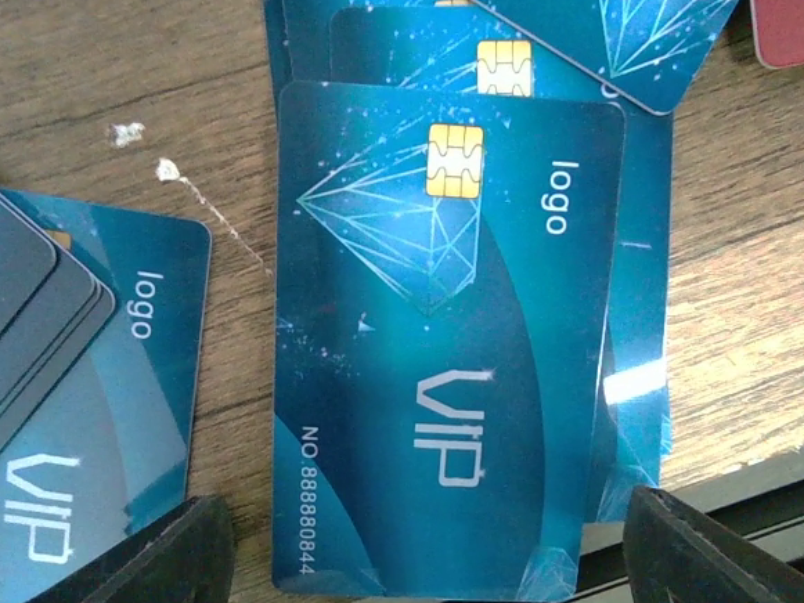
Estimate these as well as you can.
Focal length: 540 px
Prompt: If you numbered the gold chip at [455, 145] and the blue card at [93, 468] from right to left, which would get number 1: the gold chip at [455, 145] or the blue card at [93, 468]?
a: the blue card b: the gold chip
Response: b: the gold chip

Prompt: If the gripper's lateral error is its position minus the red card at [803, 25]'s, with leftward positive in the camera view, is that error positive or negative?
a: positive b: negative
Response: a: positive

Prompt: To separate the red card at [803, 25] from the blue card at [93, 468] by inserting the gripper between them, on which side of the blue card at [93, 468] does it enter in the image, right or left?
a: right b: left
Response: a: right

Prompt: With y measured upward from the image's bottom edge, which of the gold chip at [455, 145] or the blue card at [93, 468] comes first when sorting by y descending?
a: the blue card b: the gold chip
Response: b: the gold chip

